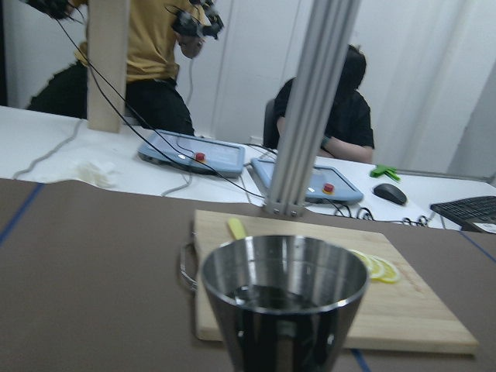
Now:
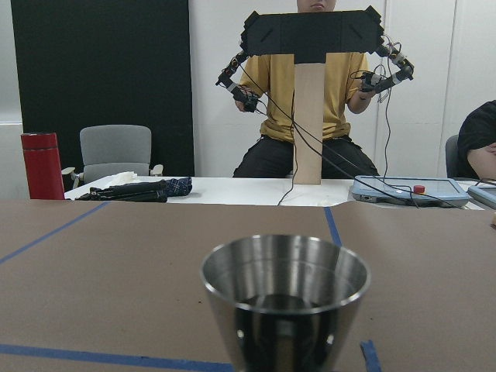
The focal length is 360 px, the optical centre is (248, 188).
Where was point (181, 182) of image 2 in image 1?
out of view
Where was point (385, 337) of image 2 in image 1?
out of view
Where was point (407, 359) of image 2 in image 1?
out of view
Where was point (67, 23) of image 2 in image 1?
out of view
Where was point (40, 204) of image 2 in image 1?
out of view
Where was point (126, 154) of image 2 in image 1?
out of view
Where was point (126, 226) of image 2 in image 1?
out of view
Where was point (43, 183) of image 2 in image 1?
out of view
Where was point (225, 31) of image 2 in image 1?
out of view
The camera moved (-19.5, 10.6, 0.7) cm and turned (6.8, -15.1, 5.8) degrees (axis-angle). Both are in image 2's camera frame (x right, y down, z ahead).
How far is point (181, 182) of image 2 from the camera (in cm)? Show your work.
Same point in image 1: out of view, so can't triangulate
Depth by eye ~ 109.5 cm
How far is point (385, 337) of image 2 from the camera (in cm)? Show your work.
Same point in image 1: out of view, so can't triangulate
Depth by eye ~ 28.6 cm
